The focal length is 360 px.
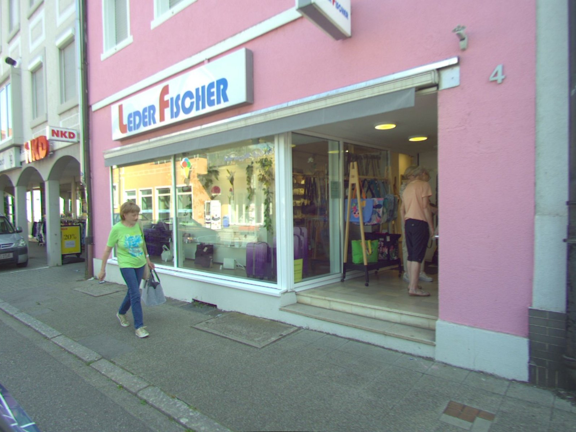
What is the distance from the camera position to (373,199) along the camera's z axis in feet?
16.9

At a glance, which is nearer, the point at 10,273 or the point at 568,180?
the point at 568,180

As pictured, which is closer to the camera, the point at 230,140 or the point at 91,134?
the point at 230,140

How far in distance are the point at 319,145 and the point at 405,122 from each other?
1.81 metres

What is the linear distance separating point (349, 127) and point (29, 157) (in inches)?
404

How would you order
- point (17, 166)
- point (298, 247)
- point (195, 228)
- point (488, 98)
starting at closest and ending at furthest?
1. point (488, 98)
2. point (298, 247)
3. point (195, 228)
4. point (17, 166)

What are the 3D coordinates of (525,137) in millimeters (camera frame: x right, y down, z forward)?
(1914, -615, 2929)

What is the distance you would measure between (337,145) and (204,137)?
2.31 metres

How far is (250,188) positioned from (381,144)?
2.39 metres

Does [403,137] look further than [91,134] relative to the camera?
No

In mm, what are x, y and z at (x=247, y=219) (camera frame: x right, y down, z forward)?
(-718, 67, 6372)

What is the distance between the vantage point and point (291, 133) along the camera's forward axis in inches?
183

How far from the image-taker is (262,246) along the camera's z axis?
5805mm

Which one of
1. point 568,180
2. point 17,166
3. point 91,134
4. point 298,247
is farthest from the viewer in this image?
point 17,166

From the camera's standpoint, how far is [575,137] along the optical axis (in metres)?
2.74

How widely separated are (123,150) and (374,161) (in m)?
5.34

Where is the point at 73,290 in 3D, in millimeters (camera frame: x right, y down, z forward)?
(-5337, 1800, 8885)

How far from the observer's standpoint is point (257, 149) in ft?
20.9

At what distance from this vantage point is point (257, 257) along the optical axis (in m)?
5.44

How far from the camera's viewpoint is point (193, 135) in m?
5.59

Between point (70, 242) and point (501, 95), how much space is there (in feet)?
39.5

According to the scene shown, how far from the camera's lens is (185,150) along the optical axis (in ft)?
19.0

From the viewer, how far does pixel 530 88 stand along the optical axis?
2.90 m
